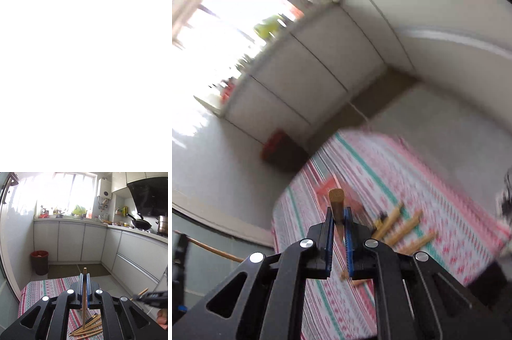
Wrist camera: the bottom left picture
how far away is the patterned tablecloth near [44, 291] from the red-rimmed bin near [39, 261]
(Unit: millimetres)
550mm.
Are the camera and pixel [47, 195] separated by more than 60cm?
Yes.
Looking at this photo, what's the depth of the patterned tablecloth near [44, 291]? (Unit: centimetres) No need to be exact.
48cm.
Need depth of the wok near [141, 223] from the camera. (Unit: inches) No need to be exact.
31in.
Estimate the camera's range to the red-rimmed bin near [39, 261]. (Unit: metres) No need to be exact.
0.91m.
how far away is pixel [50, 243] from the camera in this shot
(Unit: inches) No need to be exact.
45in.
